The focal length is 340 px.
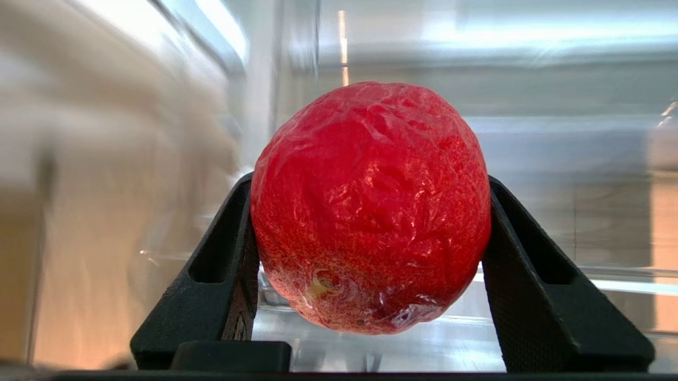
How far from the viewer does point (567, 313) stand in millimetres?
69

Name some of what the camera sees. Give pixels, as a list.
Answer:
- fruit (371, 206)

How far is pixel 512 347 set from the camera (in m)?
0.084

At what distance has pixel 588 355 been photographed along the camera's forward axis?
0.061 m

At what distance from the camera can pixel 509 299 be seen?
3.41 inches
